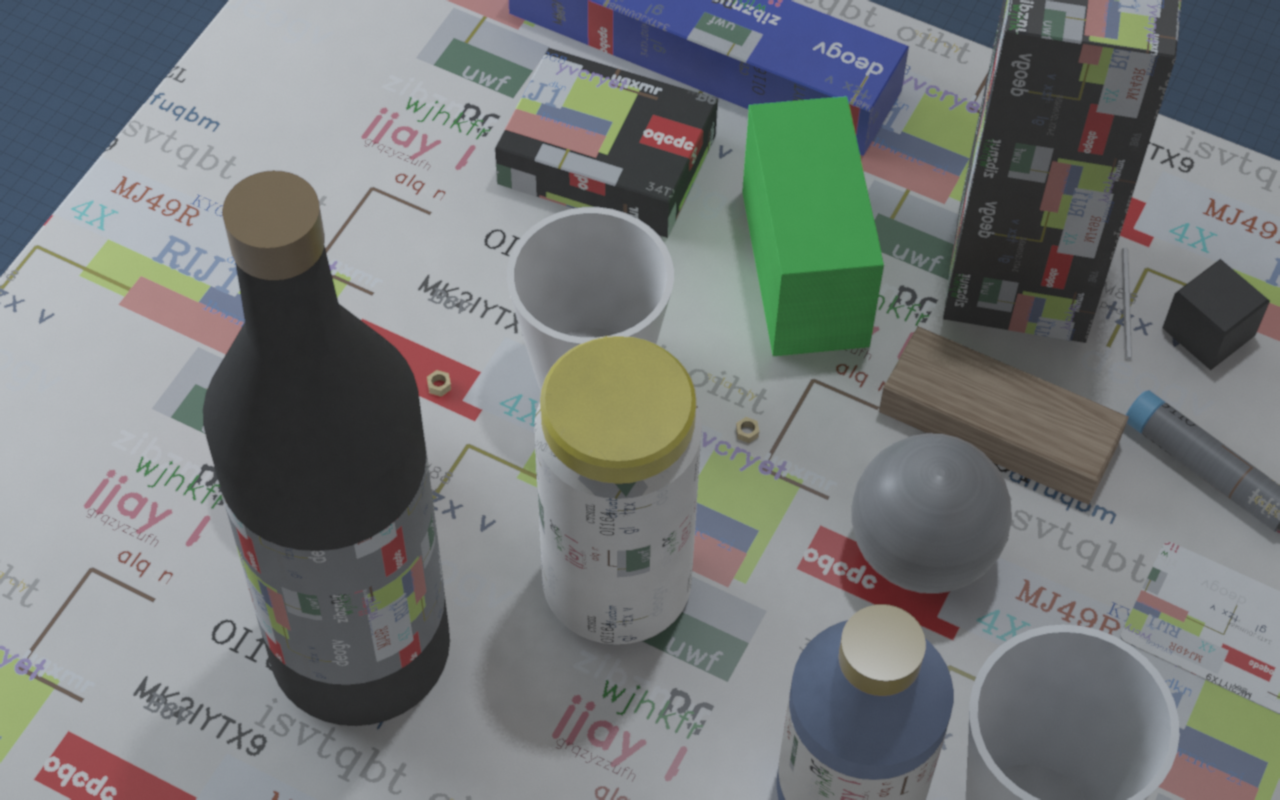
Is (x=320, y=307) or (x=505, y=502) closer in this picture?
(x=320, y=307)

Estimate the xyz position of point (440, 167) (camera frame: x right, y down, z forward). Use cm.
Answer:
(-9.5, -11.1, 110.1)

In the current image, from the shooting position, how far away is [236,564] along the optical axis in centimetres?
98.5

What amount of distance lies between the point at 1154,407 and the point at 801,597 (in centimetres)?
18.0

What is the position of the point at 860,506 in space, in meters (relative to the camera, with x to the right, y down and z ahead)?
(0.091, 0.044, 0.952)

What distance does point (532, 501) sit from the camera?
1003mm

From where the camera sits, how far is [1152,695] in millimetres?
855

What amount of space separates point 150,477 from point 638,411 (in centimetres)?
26.4

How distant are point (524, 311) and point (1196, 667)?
31.8 cm

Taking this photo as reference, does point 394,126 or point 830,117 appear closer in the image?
point 830,117

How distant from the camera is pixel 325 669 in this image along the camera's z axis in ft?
2.96

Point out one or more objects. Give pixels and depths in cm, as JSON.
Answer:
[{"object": "box", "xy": [1057, 160], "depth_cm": 94.7}]

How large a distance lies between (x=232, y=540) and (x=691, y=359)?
8.67 inches

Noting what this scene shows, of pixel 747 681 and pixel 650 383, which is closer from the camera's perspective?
pixel 650 383

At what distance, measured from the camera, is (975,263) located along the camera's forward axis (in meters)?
1.02

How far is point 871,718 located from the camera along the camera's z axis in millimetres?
833

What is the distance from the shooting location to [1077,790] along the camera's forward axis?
0.93m

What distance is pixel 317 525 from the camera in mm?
803
